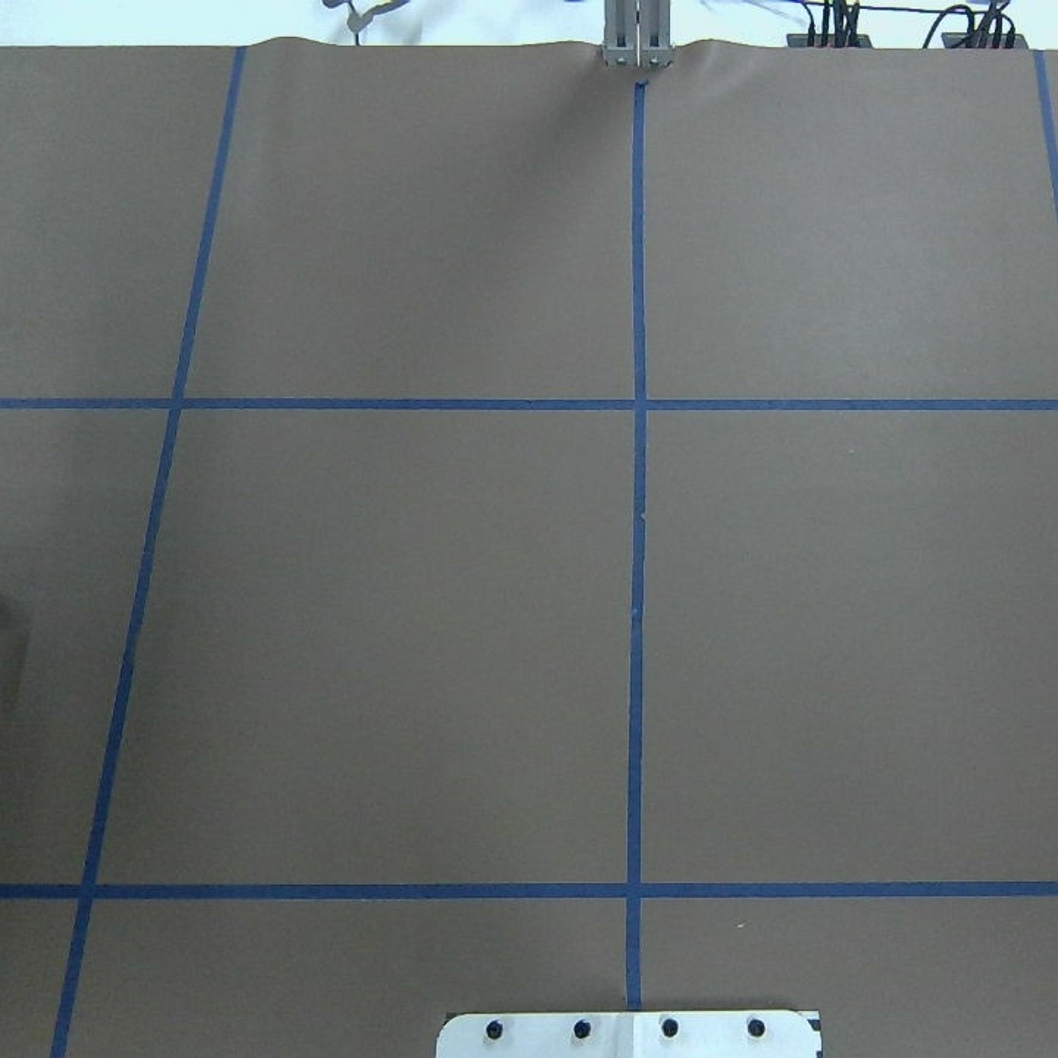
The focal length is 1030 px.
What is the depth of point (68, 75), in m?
1.024
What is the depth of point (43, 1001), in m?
0.726
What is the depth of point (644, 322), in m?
0.931
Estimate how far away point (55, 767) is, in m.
0.786
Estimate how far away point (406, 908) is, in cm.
75.4
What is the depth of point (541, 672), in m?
0.819
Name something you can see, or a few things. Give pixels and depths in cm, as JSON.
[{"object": "aluminium frame post", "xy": [637, 34], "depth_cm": 98.6}]
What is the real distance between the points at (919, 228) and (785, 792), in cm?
54.2
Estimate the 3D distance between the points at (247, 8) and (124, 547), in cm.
71.2
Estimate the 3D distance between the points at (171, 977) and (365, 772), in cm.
18.9
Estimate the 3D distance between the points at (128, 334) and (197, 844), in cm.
45.8
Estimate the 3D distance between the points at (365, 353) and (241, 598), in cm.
24.2
